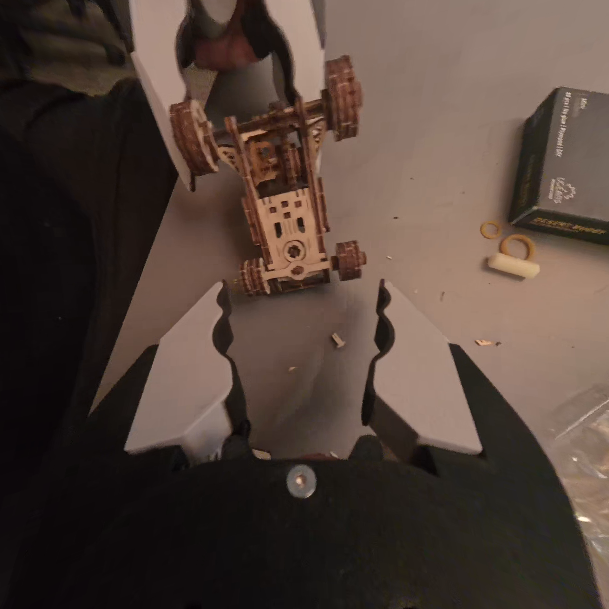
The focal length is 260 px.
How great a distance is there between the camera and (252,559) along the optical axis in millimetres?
40

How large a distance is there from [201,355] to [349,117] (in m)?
0.12

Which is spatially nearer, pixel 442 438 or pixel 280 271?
pixel 442 438

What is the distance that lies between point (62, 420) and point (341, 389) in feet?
0.60

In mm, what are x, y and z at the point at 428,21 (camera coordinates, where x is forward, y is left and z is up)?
(216, -105, 239)

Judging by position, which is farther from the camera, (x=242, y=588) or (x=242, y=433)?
(x=242, y=433)

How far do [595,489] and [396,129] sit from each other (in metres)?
0.26

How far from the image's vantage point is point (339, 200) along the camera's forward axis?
18.7 cm

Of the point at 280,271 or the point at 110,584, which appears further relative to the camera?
the point at 280,271

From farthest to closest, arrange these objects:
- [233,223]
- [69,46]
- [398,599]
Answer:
1. [69,46]
2. [233,223]
3. [398,599]

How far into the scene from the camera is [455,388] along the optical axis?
0.07 m

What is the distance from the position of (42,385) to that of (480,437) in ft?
0.78

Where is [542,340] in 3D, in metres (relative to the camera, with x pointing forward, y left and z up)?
(0.158, -0.148, -0.022)

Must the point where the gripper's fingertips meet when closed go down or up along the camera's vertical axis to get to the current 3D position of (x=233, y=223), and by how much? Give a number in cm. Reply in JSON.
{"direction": "up", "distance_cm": 4.5}

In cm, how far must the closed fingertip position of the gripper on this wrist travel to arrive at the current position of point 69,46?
185.9

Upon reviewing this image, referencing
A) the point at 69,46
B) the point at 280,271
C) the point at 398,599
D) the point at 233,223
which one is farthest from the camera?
the point at 69,46

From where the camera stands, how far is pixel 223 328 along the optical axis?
99 mm

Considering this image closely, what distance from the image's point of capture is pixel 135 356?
0.564ft

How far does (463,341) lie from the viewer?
162 millimetres

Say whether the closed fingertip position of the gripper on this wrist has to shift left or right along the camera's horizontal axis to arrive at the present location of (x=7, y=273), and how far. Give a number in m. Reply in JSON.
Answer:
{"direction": "left", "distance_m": 0.180}

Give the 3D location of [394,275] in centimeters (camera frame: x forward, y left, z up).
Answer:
(17.3, -6.1, 2.0)

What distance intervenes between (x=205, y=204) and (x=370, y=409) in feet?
0.61

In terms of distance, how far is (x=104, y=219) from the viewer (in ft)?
0.64

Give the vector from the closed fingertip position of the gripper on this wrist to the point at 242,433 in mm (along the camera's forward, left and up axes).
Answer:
(4, 39, -94)

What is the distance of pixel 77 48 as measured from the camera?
3.798 ft

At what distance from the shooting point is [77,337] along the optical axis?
17.6 cm

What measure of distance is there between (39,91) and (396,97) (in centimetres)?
31.9
